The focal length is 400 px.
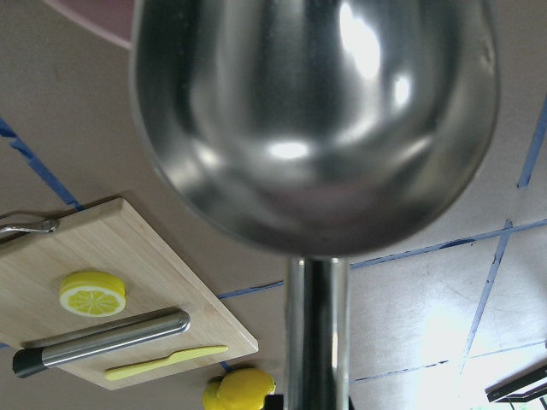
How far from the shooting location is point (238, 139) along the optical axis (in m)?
0.130

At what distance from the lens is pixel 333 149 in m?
0.140

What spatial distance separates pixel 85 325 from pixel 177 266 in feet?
0.475

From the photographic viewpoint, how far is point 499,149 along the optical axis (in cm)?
34.5

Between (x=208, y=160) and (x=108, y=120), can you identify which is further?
(x=108, y=120)

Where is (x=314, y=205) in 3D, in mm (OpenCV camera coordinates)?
(14, 1, 135)

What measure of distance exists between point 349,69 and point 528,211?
365mm

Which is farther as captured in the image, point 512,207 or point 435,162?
point 512,207

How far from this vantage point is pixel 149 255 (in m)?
0.367

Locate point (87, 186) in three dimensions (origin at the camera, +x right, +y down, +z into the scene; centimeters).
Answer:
(-15.1, -1.4, 31.9)

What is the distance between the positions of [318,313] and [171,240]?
300 mm

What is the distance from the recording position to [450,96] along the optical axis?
6.31 inches

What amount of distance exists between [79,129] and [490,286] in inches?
20.56

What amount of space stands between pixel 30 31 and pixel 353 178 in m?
0.211

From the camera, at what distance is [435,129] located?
0.158m

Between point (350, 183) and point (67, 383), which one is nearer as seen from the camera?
point (350, 183)

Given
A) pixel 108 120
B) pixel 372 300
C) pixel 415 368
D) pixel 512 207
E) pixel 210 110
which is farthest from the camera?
pixel 415 368

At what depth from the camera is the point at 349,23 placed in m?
0.149

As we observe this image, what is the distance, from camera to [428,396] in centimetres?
89.2

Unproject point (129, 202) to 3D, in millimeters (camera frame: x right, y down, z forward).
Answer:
(-124, -1, 338)

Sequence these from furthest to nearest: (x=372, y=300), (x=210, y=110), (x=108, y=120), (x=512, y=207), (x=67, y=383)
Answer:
1. (x=67, y=383)
2. (x=372, y=300)
3. (x=512, y=207)
4. (x=108, y=120)
5. (x=210, y=110)

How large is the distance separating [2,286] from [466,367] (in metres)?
0.785

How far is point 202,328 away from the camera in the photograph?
484mm
